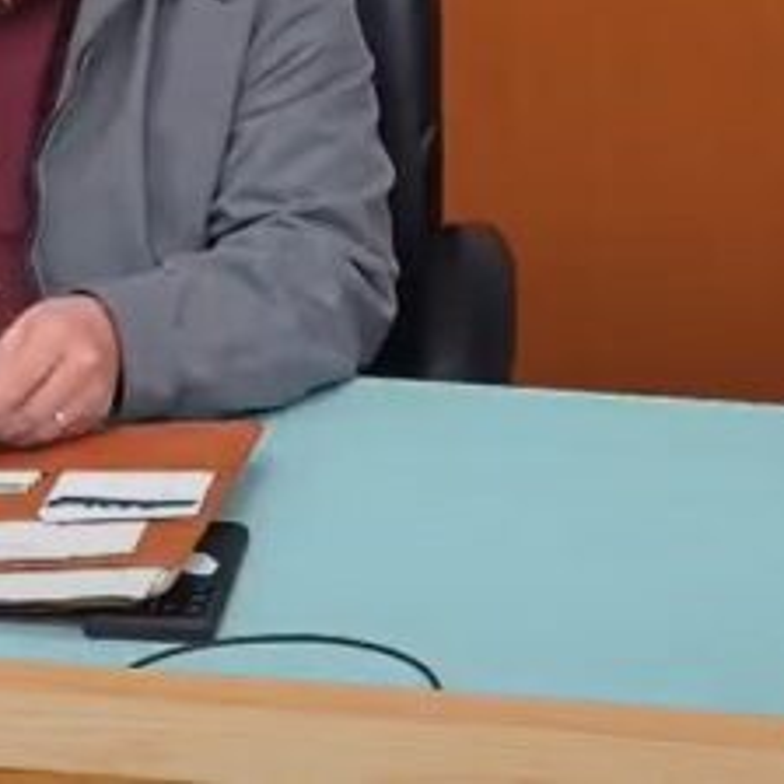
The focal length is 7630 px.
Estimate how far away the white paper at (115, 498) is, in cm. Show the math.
Endpoints: (46, 496), (208, 495)
True size ≈ 9.2 cm
Size in the image = √((208 − 46)² + (496 − 495)²) = 162 px
Depth = focal length × true size / size in the image = 7630 × 9.2 / 162 = 433.3 cm
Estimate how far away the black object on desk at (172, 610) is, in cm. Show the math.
Endpoints: (92, 638), (247, 526)
True size ≈ 10.6 cm
Size in the image = √((247 − 92)² + (638 − 526)²) = 191 px
Depth = focal length × true size / size in the image = 7630 × 10.6 / 191 = 423.4 cm
